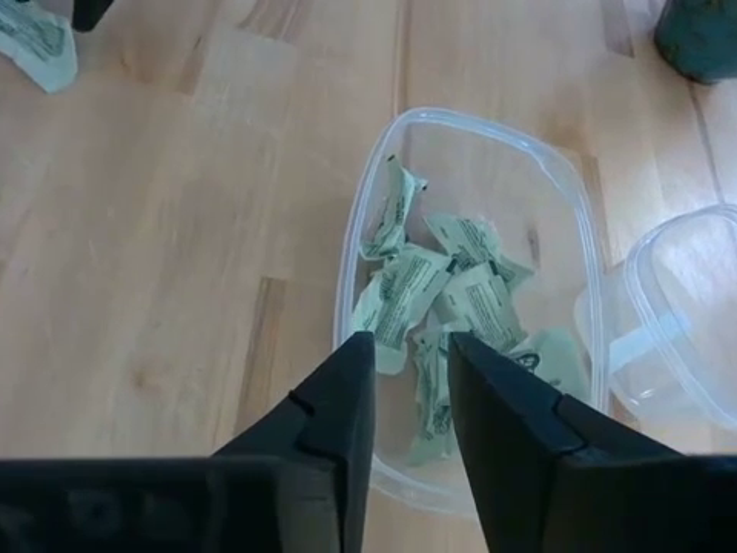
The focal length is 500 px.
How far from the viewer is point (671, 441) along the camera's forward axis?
0.228 metres

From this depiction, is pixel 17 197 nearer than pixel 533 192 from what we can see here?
Yes

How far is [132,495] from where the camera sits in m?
0.034

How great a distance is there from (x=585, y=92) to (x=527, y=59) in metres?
0.042

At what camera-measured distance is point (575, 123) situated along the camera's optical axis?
0.960 feet

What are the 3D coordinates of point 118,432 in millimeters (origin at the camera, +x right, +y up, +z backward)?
(-83, -52, -167)

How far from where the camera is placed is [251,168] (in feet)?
0.720

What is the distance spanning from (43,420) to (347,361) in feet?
0.424

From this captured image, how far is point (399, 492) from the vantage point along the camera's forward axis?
18.5cm

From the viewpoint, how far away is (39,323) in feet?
0.566

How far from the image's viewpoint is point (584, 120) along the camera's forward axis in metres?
0.296

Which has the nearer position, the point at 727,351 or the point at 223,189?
the point at 223,189

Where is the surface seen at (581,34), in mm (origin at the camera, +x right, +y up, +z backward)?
(142, 161, -329)

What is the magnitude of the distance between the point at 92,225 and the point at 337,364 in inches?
5.77

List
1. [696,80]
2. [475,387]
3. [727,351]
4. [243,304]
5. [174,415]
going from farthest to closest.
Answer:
[696,80]
[727,351]
[243,304]
[174,415]
[475,387]

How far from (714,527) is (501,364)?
2.01 inches

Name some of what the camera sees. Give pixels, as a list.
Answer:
- small clear round cup [723, 314]
- clear container [519, 185]

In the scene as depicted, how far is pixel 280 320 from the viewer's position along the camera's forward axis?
0.197 meters
